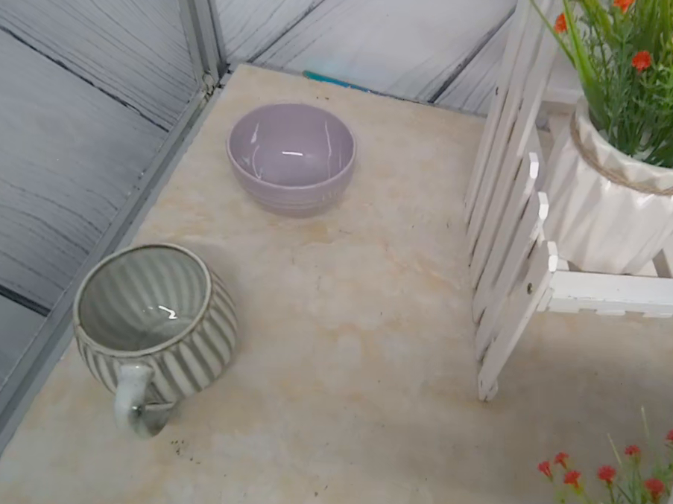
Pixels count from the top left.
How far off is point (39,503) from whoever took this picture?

0.353m

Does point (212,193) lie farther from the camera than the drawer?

no drawer visible

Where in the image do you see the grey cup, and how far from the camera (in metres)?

(154,310), 0.418m

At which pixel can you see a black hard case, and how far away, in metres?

not in this picture

